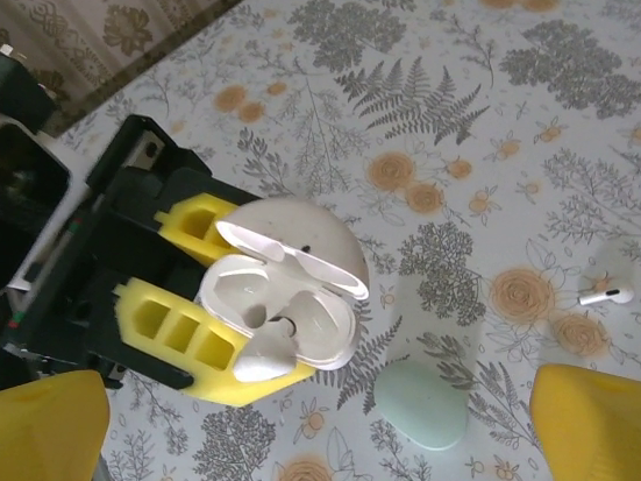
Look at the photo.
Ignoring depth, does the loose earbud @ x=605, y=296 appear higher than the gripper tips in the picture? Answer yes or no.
Yes.
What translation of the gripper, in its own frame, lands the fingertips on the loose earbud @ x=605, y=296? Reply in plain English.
In the tool frame, the offset from the fingertips to the loose earbud @ x=605, y=296 is 0.186m to the right, 0.095m down and 0.168m forward.
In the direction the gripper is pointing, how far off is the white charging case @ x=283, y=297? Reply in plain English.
The approach depth from the fingertips to the white charging case @ x=283, y=297 is about 0.039m.
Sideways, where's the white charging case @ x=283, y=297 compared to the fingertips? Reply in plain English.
With respect to the gripper tips, the lateral displacement of the white charging case @ x=283, y=297 is 0.010m to the left.
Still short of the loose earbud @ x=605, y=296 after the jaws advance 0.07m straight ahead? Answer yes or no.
yes
